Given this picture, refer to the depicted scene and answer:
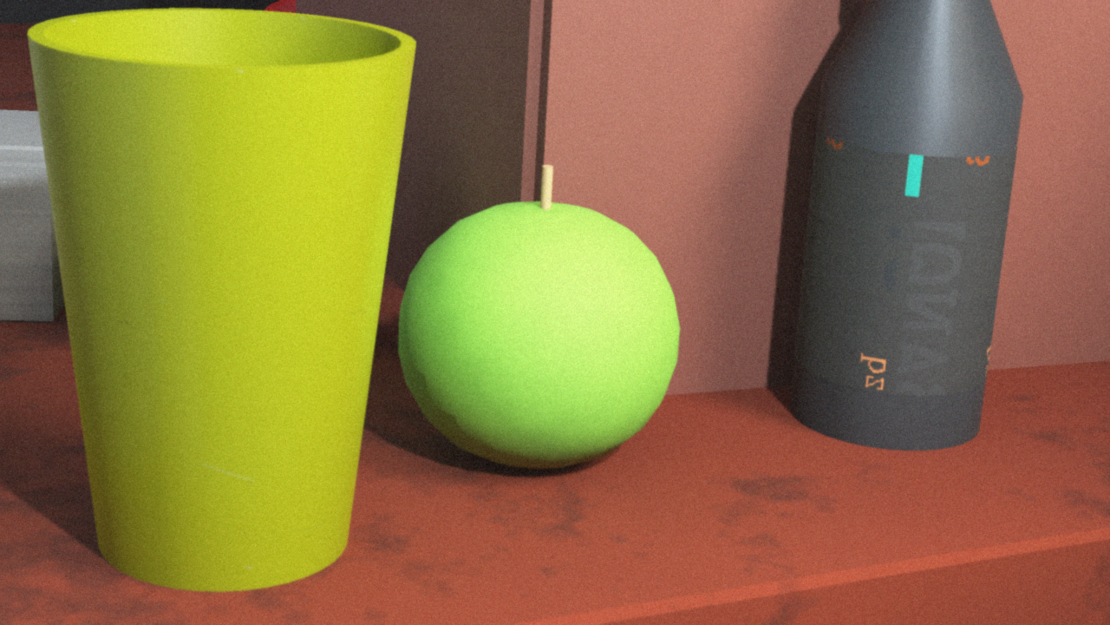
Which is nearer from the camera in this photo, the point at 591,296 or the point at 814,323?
the point at 591,296

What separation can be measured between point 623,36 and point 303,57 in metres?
0.10

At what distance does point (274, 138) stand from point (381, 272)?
0.152ft

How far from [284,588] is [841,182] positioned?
17.6 cm

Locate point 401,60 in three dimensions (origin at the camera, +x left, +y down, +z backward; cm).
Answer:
(3.0, -4.8, -34.6)

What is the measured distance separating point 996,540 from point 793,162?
12.4 centimetres

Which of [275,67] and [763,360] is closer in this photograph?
[275,67]

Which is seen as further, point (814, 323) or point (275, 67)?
point (814, 323)

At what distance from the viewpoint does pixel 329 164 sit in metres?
0.34

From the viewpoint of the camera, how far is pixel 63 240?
35.0 centimetres

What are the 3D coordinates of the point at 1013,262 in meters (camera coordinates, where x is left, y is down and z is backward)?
(-0.132, -0.014, -0.520)

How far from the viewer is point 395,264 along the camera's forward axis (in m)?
0.58

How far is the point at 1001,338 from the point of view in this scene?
0.53 metres

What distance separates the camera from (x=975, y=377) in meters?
0.46

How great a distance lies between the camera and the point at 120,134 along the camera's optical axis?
1.076ft

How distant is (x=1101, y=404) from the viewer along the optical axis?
1.653 feet

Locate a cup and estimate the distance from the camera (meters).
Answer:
(221, 274), 0.336 meters

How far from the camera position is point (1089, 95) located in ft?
1.68
